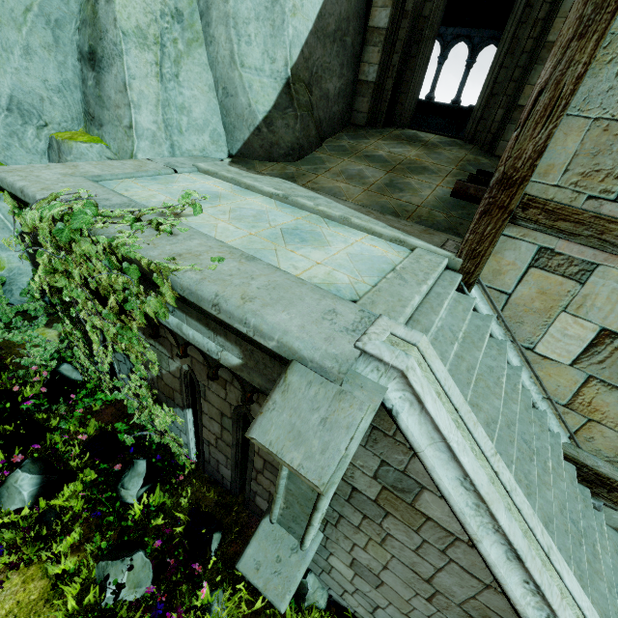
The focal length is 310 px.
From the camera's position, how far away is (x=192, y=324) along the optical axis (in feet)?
9.98

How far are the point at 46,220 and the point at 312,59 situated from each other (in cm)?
575

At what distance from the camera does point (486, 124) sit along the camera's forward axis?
23.3 feet

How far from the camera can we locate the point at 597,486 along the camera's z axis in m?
3.97

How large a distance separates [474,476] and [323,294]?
5.63ft

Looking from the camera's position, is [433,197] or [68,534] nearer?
[68,534]

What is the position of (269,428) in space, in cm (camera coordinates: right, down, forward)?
(-26, 78, 203)

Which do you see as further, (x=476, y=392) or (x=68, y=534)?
(x=68, y=534)

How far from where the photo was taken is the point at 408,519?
2430mm

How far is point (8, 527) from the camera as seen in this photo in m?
3.92

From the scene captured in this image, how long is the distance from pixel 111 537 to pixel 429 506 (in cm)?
413

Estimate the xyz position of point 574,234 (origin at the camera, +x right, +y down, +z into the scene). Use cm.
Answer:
(277, -78, 323)

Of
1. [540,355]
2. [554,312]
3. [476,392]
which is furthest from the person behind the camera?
[540,355]

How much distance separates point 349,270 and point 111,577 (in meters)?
4.28

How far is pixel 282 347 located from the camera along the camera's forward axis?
7.18ft

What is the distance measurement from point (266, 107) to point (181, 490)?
22.7 ft

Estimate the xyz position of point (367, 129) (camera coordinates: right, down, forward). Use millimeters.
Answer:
(1511, -4633, 7992)

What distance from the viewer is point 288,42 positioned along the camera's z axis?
5.55 m

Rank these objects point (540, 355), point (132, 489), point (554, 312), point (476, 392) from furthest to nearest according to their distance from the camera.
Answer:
point (132, 489) > point (540, 355) > point (554, 312) > point (476, 392)

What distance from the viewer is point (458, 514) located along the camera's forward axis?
215 centimetres

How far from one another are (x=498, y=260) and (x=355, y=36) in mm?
6804

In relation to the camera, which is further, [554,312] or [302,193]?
[302,193]

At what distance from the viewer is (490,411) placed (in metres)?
3.00
